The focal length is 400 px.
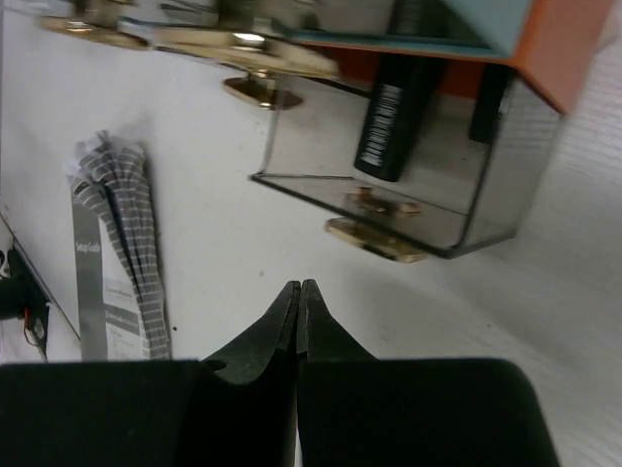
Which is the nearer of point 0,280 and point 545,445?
point 545,445

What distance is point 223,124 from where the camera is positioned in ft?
0.887

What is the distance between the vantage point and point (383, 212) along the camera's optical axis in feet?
0.452

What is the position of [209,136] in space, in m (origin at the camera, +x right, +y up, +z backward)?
(-0.071, 0.068, -0.282)

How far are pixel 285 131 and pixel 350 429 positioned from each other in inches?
8.58

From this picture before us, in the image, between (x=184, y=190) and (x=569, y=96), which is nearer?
(x=569, y=96)

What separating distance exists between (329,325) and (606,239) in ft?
0.353

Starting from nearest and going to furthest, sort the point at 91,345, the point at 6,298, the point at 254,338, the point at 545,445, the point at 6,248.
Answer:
the point at 545,445 → the point at 254,338 → the point at 91,345 → the point at 6,298 → the point at 6,248

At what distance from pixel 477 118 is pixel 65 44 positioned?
47.9 cm

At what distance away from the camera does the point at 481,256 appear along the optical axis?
16.5 cm

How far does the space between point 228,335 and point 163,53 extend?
8.84 inches

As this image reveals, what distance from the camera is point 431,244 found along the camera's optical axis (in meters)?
0.109

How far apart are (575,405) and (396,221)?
0.100m

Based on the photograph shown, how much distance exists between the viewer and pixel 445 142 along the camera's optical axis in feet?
0.561

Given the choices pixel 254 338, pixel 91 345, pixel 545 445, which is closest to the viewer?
pixel 545 445

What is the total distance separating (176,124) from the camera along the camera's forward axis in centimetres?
30.9

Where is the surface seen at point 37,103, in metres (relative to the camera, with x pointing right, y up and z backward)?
(-0.358, 0.171, -0.522)

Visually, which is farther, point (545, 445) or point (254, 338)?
point (254, 338)

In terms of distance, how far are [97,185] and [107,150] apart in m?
0.028

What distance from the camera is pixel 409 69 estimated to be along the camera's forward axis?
0.158 m

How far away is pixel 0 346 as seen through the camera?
0.785 metres

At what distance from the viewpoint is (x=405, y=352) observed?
7.54 inches

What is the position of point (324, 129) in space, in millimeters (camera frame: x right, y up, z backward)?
(7, 56, -214)
